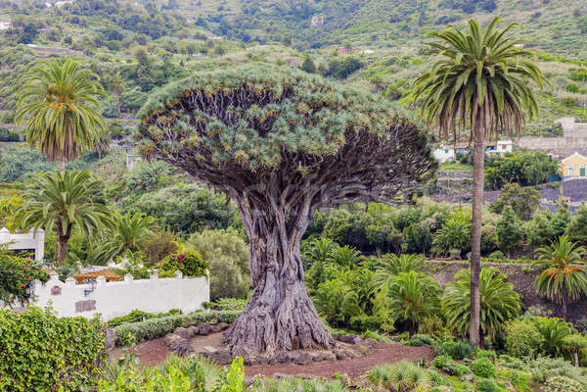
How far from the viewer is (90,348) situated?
10891 millimetres

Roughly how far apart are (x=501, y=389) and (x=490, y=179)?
52.8 m

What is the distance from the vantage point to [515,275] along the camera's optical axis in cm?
3938

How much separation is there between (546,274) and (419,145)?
16.5m

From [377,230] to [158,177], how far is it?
31726 mm

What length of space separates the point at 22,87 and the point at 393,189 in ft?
68.1

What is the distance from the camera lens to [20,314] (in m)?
10.2

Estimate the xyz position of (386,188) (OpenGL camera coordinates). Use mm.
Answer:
(4227, 332, -24578)

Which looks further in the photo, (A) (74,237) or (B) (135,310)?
(A) (74,237)

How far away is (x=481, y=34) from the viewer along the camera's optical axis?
73.9ft

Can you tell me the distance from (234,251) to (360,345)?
19.3m

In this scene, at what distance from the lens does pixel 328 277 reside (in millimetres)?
38719

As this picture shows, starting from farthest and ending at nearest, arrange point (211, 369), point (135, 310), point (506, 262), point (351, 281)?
1. point (506, 262)
2. point (351, 281)
3. point (135, 310)
4. point (211, 369)

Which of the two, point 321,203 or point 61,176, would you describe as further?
point 61,176

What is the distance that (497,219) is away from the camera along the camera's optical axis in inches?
1858

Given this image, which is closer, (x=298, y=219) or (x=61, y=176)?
(x=298, y=219)

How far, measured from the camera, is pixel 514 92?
22484 millimetres

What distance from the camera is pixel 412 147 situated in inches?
932

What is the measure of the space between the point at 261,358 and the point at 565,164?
58.9m

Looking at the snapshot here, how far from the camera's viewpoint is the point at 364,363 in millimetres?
19203

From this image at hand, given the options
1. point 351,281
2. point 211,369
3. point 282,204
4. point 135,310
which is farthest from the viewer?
point 351,281

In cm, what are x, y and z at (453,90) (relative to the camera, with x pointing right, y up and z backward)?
(662, 436, -2250)

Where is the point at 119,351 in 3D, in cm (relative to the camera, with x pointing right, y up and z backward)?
(-618, -552, -1934)
